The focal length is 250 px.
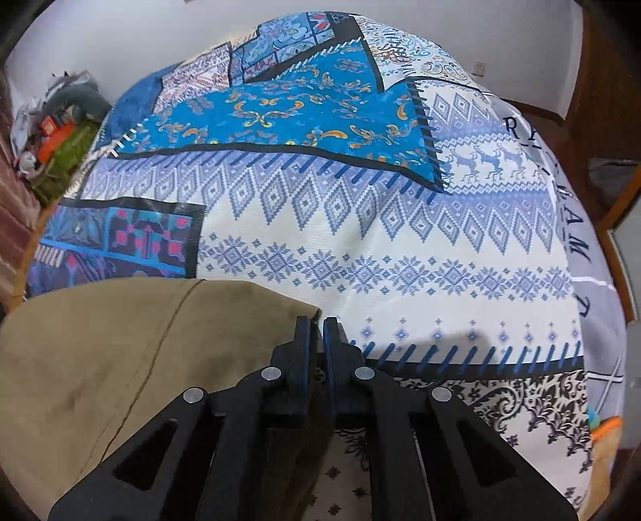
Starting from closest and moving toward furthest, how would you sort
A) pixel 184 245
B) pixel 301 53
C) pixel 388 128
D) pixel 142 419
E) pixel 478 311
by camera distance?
pixel 142 419 < pixel 478 311 < pixel 184 245 < pixel 388 128 < pixel 301 53

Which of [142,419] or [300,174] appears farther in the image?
[300,174]

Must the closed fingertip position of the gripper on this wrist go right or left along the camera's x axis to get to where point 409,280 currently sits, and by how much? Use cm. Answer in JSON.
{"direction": "right", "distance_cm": 4.6}

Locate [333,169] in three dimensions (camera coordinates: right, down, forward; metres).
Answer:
(0.011, -0.054, 0.131)

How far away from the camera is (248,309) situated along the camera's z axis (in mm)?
96

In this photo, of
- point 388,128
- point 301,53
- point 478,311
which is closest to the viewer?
point 478,311

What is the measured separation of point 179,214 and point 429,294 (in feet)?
0.455

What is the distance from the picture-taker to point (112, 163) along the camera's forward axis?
0.133m

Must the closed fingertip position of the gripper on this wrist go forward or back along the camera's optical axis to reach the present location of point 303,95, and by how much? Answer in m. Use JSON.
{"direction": "forward", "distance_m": 0.030}

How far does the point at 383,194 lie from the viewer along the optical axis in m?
0.132

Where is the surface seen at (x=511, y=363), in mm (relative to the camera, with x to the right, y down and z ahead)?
(95, 47, 83)

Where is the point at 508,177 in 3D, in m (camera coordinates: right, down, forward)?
(0.135, -0.061, 0.124)

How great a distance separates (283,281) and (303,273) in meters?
0.011

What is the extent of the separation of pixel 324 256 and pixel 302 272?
14mm

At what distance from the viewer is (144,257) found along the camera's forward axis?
12.2 cm

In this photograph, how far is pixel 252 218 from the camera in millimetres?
125

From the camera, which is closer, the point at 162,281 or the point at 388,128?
the point at 162,281

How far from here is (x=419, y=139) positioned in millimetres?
160

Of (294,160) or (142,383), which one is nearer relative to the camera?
(142,383)

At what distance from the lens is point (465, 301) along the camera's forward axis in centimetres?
10.5

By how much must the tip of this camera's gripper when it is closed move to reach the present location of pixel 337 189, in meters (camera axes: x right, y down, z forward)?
(0.011, -0.078, 0.000)

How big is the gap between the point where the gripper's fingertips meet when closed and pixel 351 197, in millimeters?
76

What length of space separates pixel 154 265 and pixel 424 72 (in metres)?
0.268

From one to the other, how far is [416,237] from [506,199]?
77 millimetres

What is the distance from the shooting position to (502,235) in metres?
0.117

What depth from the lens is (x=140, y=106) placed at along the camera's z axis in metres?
0.344

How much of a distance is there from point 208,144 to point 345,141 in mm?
88
